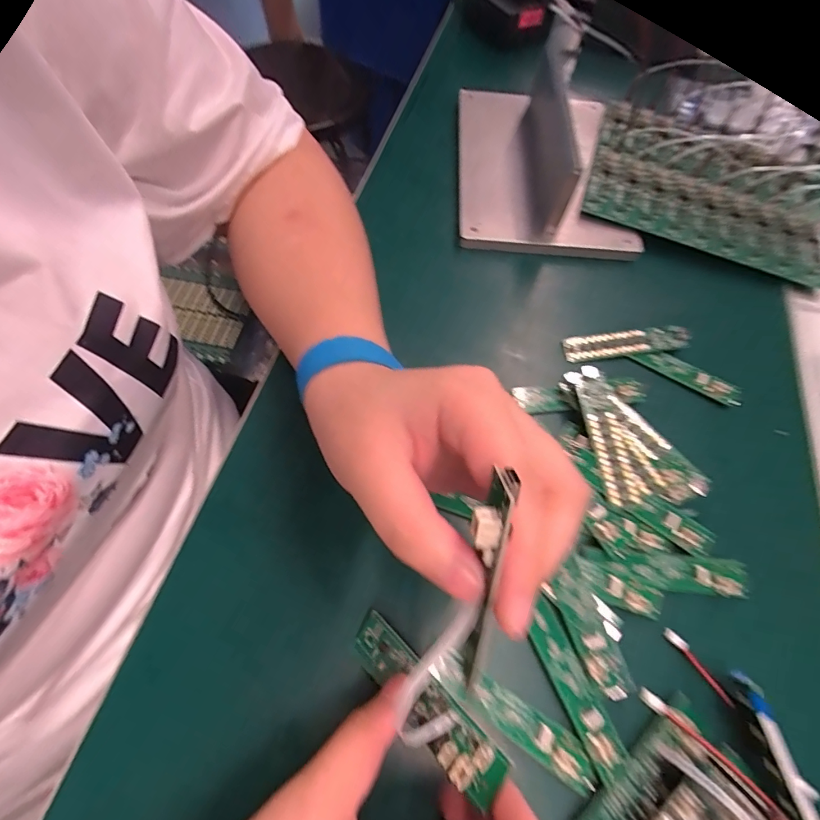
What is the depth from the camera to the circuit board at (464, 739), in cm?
18.7
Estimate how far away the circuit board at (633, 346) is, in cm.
29.8
